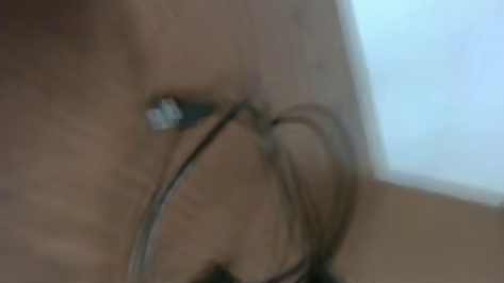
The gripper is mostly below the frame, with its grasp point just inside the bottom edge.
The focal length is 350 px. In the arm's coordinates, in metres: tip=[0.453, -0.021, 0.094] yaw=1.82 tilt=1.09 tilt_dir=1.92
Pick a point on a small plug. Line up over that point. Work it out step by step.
Small plug: at (163, 114)
Where the gripper would land: (38, 195)
Error right in the picture: about 0.072 m
Error up in the picture: about 0.019 m
Picture right, in the arm's axes = (cos(yaw), sin(yaw)) = (cos(1.82), sin(1.82)) = (-0.247, 0.969)
Picture up, in the arm's axes = (-sin(yaw), cos(yaw)) = (-0.969, -0.247)
Move = error right * picture right + error up * picture up = 0.072 * (-0.247, 0.969) + 0.019 * (-0.969, -0.247) = (-0.036, 0.065) m
Goal = tip + move = (0.453, -0.021) + (-0.036, 0.065) = (0.417, 0.044) m
Length of the move = sqrt((-0.036)^2 + 0.065^2) = 0.074 m
Lined up before the move (within 0.02 m)? 0.074 >= 0.02, so no
